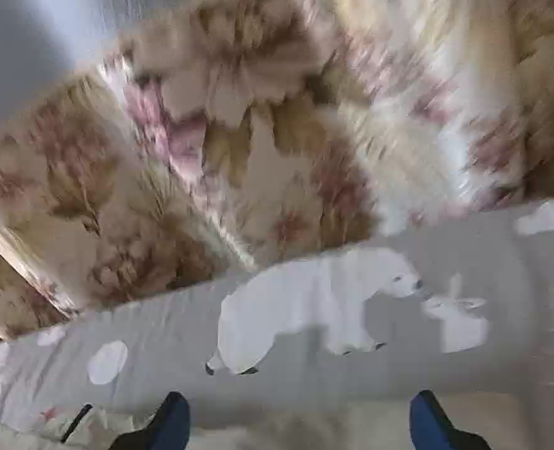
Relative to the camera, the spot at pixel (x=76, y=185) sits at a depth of 418 mm.
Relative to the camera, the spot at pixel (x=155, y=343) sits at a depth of 359 mm.
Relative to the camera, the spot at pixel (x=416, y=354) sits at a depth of 238 mm.
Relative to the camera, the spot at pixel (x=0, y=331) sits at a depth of 525 mm.
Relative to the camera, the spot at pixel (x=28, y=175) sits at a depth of 376 mm.
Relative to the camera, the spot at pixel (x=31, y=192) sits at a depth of 382 mm.
